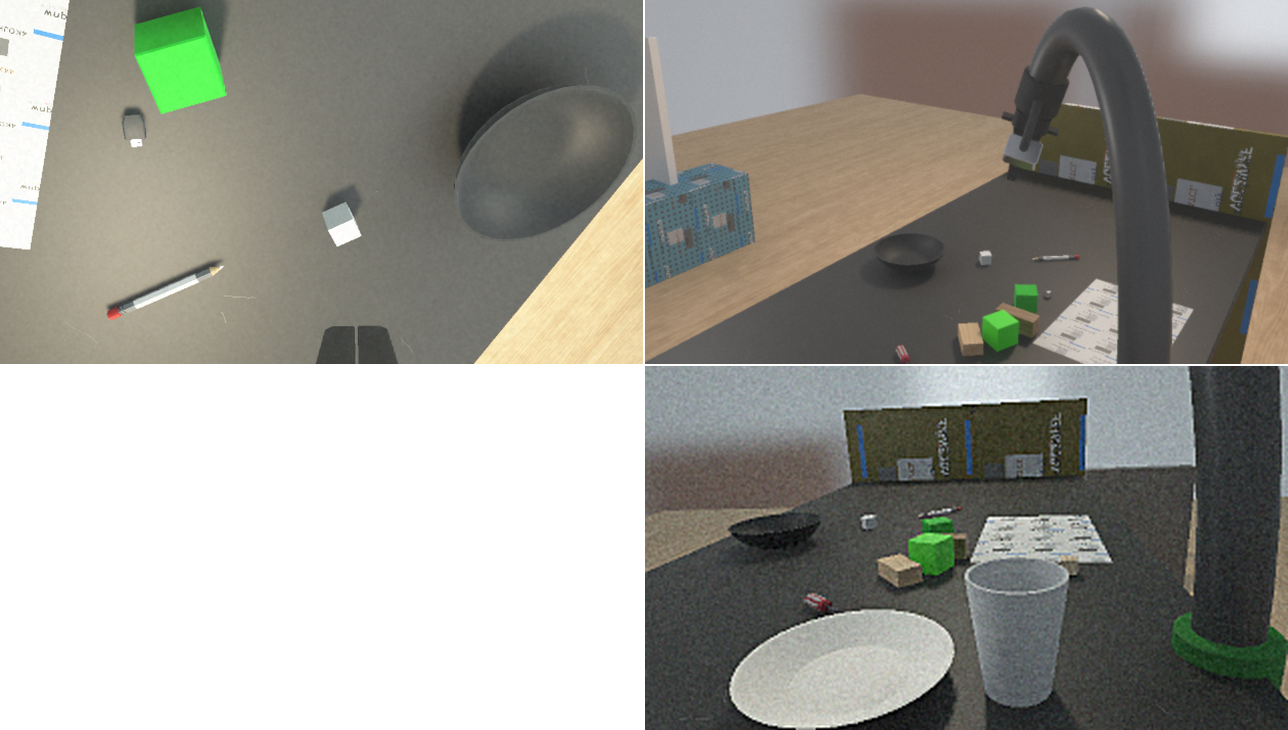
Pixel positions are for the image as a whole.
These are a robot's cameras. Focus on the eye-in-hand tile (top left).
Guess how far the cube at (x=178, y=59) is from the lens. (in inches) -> About 13.9 in
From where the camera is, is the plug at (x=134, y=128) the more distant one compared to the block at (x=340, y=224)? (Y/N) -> N
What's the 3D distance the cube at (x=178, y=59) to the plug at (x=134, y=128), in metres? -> About 0.087 m
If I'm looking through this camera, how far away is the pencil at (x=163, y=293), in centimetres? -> About 52.5 cm
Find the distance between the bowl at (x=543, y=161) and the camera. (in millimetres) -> About 537 mm
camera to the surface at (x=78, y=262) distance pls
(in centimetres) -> About 49.1 cm
